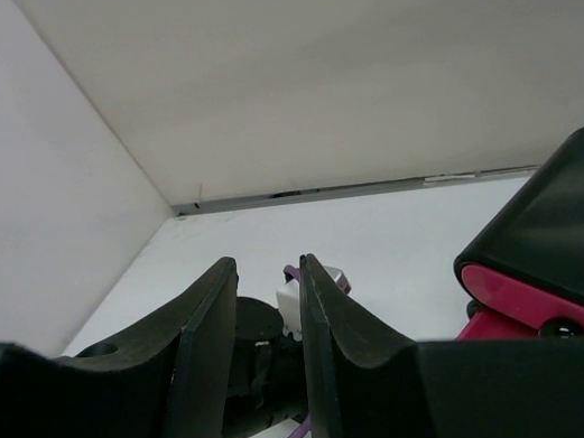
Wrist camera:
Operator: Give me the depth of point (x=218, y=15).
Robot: Around 27.0 inches.
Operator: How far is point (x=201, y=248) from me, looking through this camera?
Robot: I'd estimate 34.6 inches.
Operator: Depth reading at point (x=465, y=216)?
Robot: That's 25.2 inches.
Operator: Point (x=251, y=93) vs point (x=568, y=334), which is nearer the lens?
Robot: Point (x=568, y=334).
